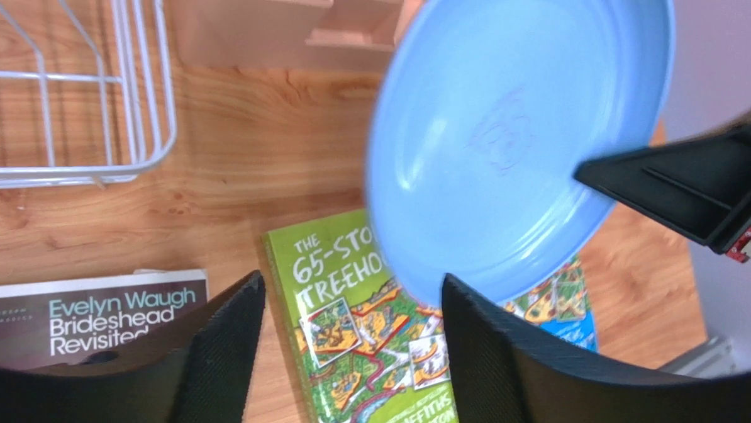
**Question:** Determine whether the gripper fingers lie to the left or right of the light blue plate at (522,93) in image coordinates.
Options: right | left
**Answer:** left

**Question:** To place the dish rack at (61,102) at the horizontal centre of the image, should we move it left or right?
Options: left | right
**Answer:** right

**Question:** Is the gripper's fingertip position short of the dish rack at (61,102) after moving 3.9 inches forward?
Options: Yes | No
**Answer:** Yes

